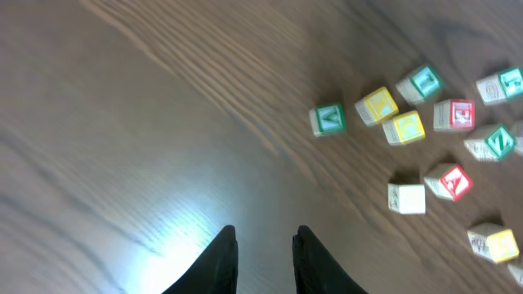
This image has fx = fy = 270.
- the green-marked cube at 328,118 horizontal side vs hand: right
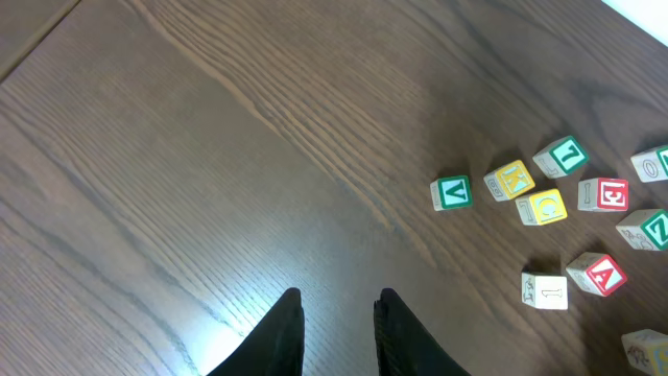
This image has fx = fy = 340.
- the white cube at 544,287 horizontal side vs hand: right
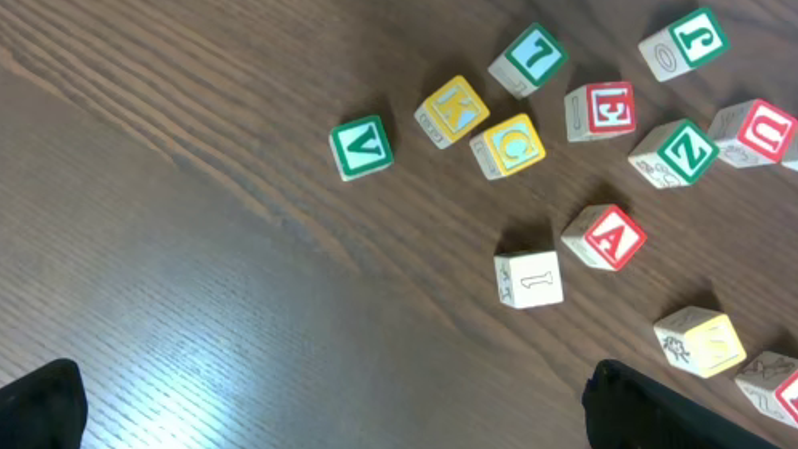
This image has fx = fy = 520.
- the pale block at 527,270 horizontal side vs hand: right
